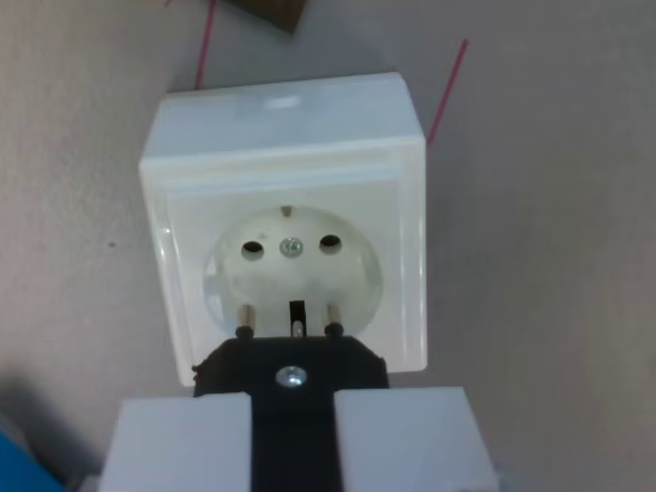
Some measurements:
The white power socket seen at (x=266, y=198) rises 5.2 cm from the table.
